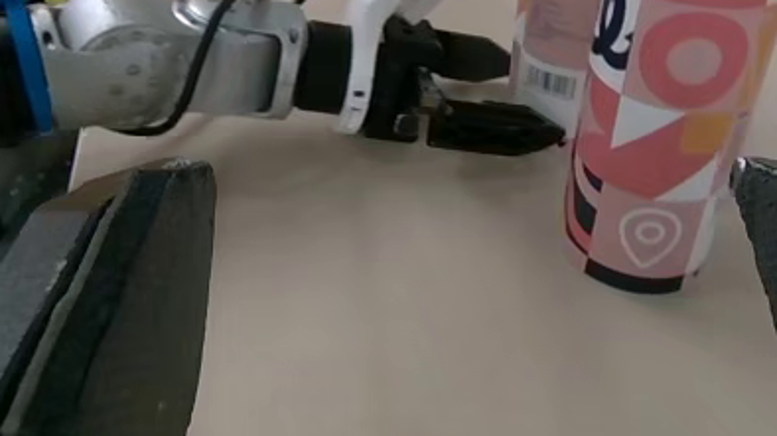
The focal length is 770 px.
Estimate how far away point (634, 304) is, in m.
0.33
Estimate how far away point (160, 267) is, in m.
0.08
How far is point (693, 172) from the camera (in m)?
0.31
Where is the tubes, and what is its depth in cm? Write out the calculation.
Pixel: (679, 107)
Opposite edges: (588, 73), (745, 125)
Apparent span = √((745 − 588)² + (125 − 73)²) = 165 px
Actual span ≈ 6.4 cm
Distance = focal length × actual span ÷ apparent span = 770 × 6.4 ÷ 165 = 29.9 cm
